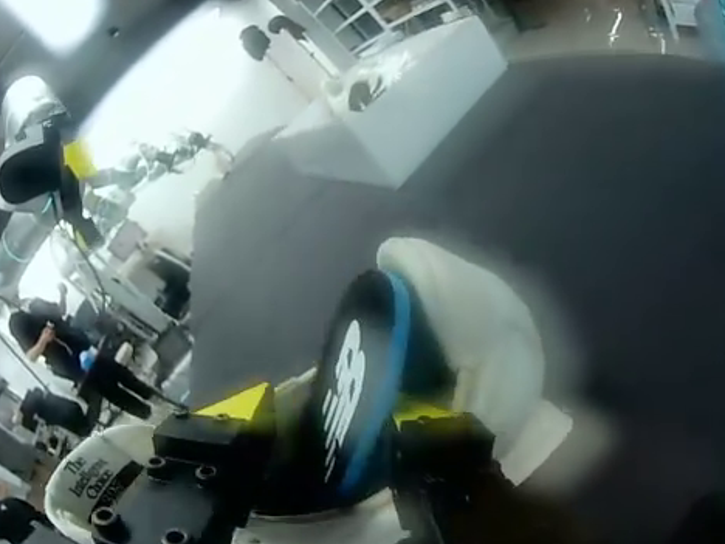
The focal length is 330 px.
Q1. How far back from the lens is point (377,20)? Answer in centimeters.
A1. 353.6 cm

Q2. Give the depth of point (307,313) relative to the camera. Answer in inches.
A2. 13.1 in

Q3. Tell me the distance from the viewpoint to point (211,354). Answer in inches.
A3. 16.6 in

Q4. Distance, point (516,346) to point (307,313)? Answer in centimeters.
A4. 25.5 cm

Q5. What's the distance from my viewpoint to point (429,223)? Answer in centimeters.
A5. 29.8 cm

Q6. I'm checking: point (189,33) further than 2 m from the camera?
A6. Yes

